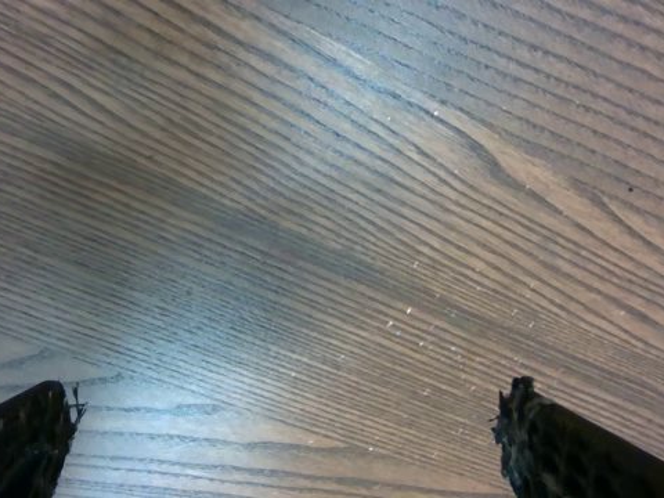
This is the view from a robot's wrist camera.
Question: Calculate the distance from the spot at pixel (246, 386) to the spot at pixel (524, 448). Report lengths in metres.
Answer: 0.142 metres

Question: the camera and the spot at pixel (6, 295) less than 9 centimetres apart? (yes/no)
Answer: no

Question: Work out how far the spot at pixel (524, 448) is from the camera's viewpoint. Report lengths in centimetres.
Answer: 9.3 centimetres

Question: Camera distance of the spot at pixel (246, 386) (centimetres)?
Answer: 20.8 centimetres

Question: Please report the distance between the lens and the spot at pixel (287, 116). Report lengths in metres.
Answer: 0.173 metres

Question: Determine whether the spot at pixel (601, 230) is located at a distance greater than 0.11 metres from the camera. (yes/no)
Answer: yes

